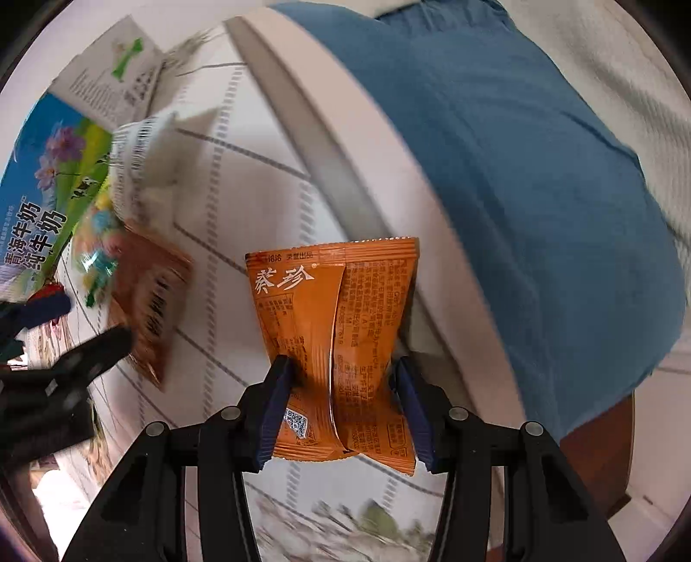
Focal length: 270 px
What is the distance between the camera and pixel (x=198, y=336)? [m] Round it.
I'd say 0.14 m.
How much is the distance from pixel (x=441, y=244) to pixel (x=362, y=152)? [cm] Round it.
6 cm or so.
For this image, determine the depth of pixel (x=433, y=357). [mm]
Approximately 117 mm.
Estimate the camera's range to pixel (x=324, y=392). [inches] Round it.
Maybe 4 in.
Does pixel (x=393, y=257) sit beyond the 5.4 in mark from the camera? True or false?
false
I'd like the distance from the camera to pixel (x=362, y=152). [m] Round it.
The camera is 0.11 m from pixel (x=362, y=152).
